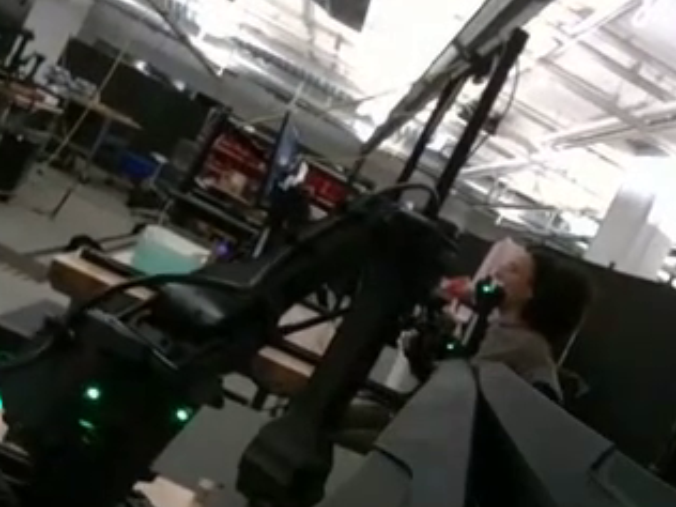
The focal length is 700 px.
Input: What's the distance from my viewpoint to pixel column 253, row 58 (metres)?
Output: I'd say 5.439 metres.
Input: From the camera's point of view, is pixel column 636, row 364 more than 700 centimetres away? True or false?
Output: False
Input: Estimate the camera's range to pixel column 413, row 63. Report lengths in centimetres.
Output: It's about 520.7 centimetres away.
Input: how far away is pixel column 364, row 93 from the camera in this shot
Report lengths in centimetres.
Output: The camera is 535.8 centimetres from pixel column 364, row 93.
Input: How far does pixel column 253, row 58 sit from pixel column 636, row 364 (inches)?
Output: Straight line: 142.1 inches.
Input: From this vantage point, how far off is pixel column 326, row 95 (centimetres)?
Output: Somewhere near 540.5 centimetres.
